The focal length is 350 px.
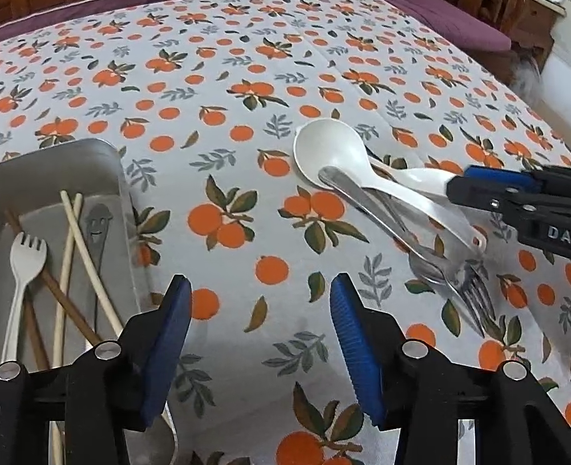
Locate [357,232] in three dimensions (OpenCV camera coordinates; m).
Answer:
(0.052, 0.000, 0.249)

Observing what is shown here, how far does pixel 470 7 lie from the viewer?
3.504 feet

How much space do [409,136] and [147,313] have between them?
1.001 ft

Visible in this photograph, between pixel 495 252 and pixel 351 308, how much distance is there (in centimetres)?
21.2

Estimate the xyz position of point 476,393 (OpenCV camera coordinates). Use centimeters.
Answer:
(4.6, 4.0, 7.0)

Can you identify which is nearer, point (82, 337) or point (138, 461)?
point (138, 461)

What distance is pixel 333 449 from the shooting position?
0.162 meters

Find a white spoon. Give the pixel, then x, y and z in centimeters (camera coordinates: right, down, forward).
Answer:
(329, 149), at (3.5, -6.4, 26.9)

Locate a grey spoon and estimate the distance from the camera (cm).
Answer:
(97, 225), 22.3 cm

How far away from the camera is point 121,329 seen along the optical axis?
0.595 feet

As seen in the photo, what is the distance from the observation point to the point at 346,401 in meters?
0.179

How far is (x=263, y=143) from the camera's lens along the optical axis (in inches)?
11.59

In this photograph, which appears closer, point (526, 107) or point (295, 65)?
point (295, 65)

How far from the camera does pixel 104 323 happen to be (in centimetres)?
18.5

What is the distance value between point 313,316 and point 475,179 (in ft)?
0.452

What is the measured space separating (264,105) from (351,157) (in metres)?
0.114

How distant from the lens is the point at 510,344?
203mm

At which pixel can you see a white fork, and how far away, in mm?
(24, 269), 173 mm

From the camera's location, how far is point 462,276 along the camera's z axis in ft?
0.767

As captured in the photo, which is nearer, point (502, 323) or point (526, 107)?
point (502, 323)
